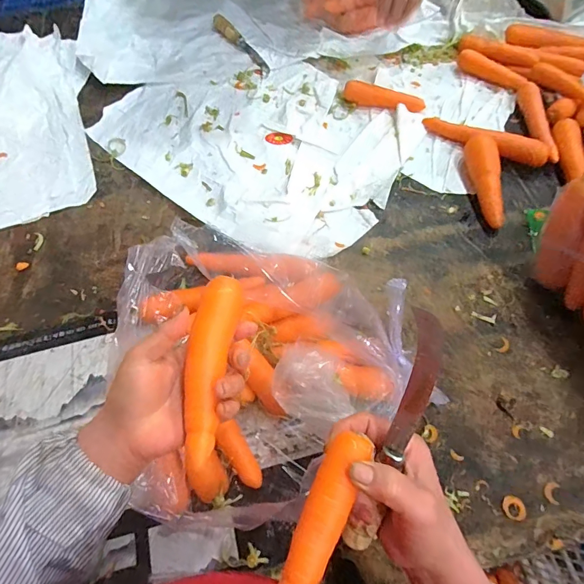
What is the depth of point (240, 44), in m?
0.815
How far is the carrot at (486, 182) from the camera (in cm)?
63.5
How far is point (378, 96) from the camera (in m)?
0.715
